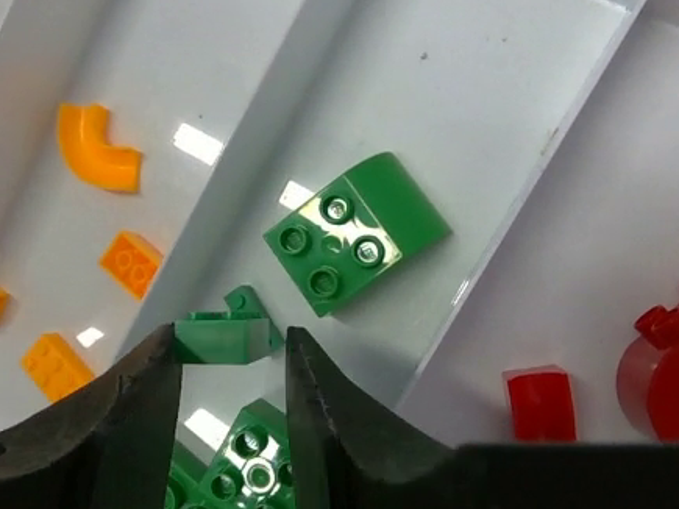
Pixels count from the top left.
Question: If horizontal pixel positions are counted from the image's right edge, is the small green lego at pixel (370, 220)'s value smaller or larger than the gripper's?
[A] smaller
[B] larger
Answer: A

Question: Which gripper side, left or right, should face away from the orange lego at pixel (106, 166) for a sideways push, as the camera sees it?
[A] left
[B] right
Answer: B

Question: Does the left half of the photo contain less or more of the orange lego at pixel (106, 166) than the right half?
[A] more
[B] less
Answer: A

Question: Putting the small green lego at pixel (370, 220) and the green brick at pixel (248, 475) in a lunchbox without changing their sideways order in the image, on which side does the green brick at pixel (248, 475) end up: left or right?
[A] left
[B] right
Answer: A

